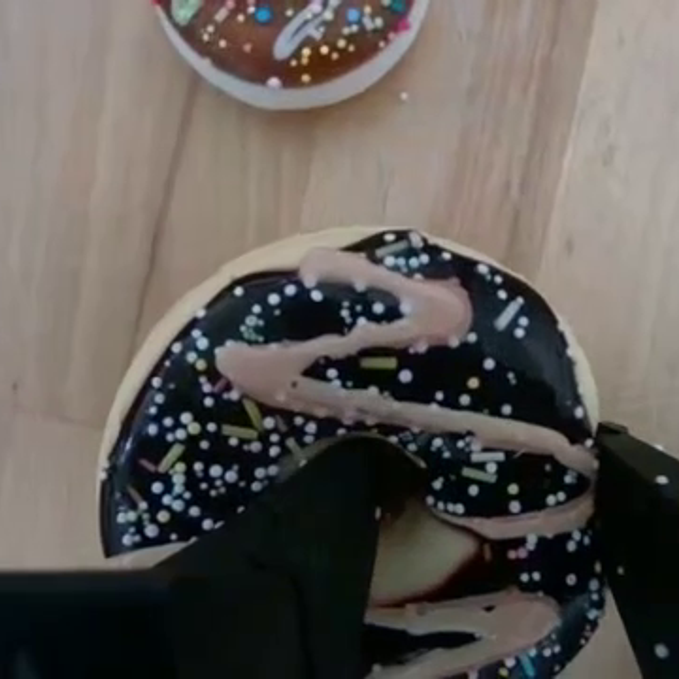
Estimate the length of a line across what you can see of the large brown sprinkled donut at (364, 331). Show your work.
Physical span: about 7.0 cm
Opposite edges: (102, 456), (592, 450)
Span in pixels = sqrt((592 - 102)^2 + (456 - 450)^2) = 490 px
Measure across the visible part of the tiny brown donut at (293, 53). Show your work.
Physical span: about 3.6 cm
Opposite edges: (182, 54), (402, 54)
Span in pixels = 402 - 182 = 220 px
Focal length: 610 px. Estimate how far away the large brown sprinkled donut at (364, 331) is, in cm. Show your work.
Distance from the camera = focal length * physical span / span in pixels = 610 * 7.0 / 490 = 8.7 cm
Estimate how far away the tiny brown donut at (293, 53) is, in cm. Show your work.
Distance from the camera = focal length * physical span / span in pixels = 610 * 3.6 / 220 = 10.0 cm
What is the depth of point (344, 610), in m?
0.078
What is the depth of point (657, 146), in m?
0.105
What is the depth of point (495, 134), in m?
0.105
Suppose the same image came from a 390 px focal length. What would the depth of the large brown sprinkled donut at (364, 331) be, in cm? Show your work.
Distance from the camera = focal length * physical span / span in pixels = 390 * 7.0 / 490 = 5.6 cm
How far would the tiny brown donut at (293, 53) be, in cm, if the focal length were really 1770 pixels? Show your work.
Distance from the camera = focal length * physical span / span in pixels = 1770 * 3.6 / 220 = 29.0 cm
